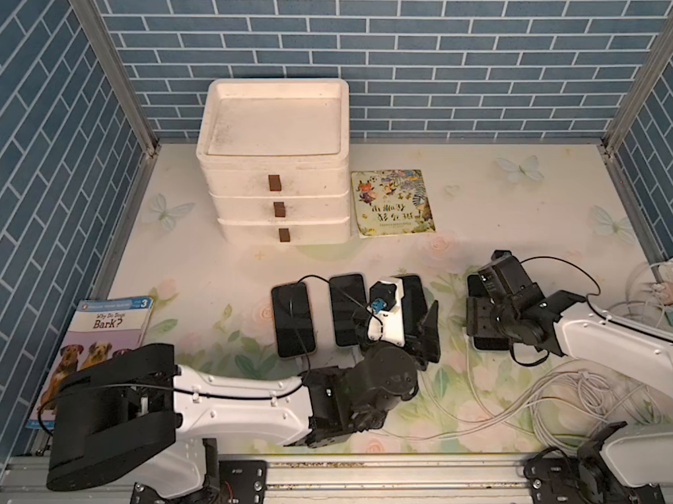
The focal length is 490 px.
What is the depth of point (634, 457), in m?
0.595
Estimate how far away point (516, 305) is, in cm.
70.3
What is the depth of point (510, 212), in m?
1.109
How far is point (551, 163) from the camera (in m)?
1.204
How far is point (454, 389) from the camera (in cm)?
84.9
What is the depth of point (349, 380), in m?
0.594
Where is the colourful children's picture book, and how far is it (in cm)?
(390, 202), 111.2 cm
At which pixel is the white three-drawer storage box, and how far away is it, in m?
(273, 155), 0.864 m
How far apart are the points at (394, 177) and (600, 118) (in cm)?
54.8
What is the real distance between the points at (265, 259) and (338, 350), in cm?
24.9
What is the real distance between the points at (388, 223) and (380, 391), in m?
0.530
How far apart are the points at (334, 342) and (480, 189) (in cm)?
49.9
